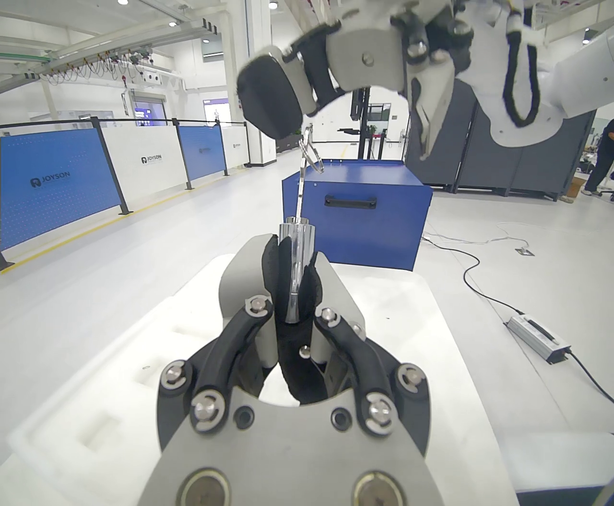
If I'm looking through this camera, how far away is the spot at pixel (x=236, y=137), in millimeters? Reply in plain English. The spot at pixel (x=236, y=137) is at a depth of 5630 mm.
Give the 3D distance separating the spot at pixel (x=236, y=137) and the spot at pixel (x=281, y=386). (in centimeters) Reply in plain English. The spot at pixel (x=281, y=386) lies at a distance from the spot at pixel (x=236, y=137) of about 632.9 cm.
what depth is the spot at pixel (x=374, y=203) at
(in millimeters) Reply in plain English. The depth of the spot at pixel (x=374, y=203) is 605 mm.
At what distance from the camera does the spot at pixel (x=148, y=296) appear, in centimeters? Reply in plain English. The spot at pixel (x=148, y=296) sits 150.7 cm from the camera.
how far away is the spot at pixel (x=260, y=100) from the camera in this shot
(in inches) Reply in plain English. Looking through the camera, the spot at pixel (x=260, y=100) is about 6.8 in away.
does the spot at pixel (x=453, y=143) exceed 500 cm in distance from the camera No.
